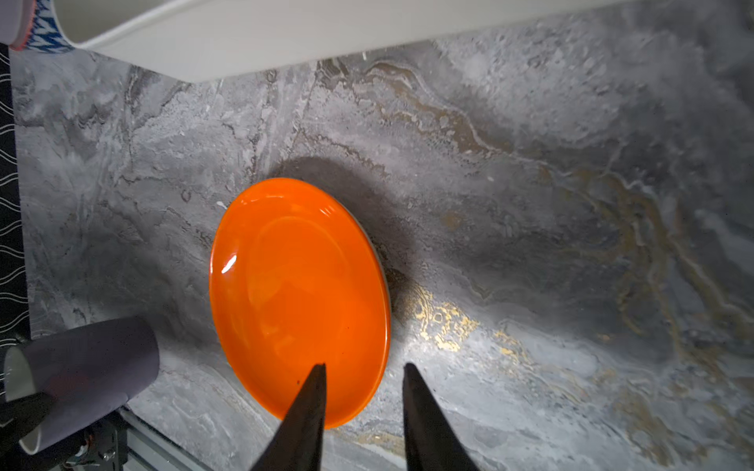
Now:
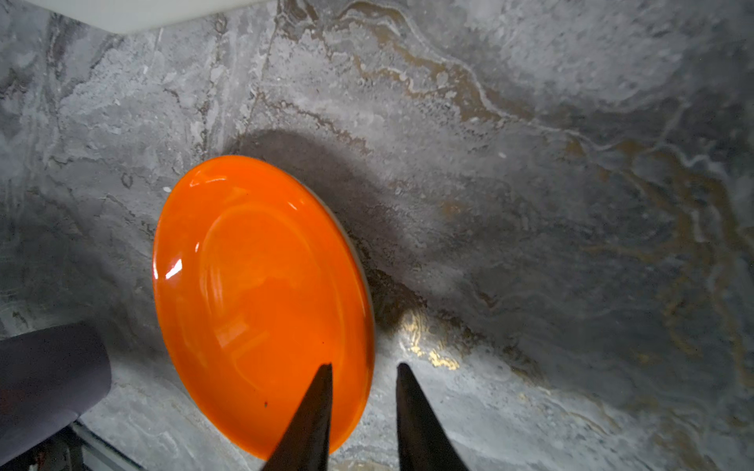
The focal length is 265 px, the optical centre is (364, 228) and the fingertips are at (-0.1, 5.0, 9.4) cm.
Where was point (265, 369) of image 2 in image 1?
[298, 352]
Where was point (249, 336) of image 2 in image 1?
[286, 324]
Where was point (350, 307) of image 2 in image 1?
[372, 299]
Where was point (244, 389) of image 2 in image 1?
[280, 370]
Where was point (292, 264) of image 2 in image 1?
[325, 263]
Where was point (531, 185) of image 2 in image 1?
[513, 201]
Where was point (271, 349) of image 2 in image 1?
[304, 335]
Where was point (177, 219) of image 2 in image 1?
[232, 227]
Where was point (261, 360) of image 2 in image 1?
[296, 345]
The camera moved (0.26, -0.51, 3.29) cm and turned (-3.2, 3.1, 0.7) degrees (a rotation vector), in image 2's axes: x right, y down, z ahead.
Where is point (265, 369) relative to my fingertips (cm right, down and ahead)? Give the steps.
In image 1: (298, 352)
Lens distortion: small
Without the rotation = (298, 352) rotated by (3.2, -3.1, -0.7) degrees = (286, 337)
Shift in y = 337 - 369 = -32 px
Pixels from centre = 337 - 228 = 109 px
Depth = (focal length * move down - pixels from centre * move ahead) / shift = (265 * (-0.51) - 109 * 3.29) / (-32) = (-135.15 - 358.61) / (-32) = -493.76 / (-32) = 15.4 cm
Right of the camera ~ -5.8 cm
Down from the camera ~ 7.7 cm
From the fingertips = (right, down, depth) - fingertips = (-5.8, 7.7, 15.4) - (-0.1, 5.0, 9.4) = (-5.7, 2.7, 6.0) cm
Would the fingertips close on that exact spot? no
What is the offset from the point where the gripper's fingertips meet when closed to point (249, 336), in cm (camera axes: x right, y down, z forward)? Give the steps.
In image 1: (286, 324)
Lens distortion: small
Without the rotation = (286, 324) rotated by (3.2, -3.1, -0.7) degrees = (273, 310)
Shift in y = 310 - 336 = -26 px
Pixels from centre = 310 - 228 = 82 px
Depth = (focal length * move down - pixels from centre * move ahead) / shift = (265 * (-0.51) - 82 * 3.29) / (-26) = (-135.15 - 269.78) / (-26) = -404.93 / (-26) = 15.6 cm
Right of the camera ~ -6.8 cm
Down from the camera ~ 6.0 cm
From the fingertips = (right, down, depth) - fingertips = (-6.8, 6.0, 15.6) - (-0.1, 5.0, 9.4) = (-6.7, 1.0, 6.2) cm
Would the fingertips close on that exact spot? no
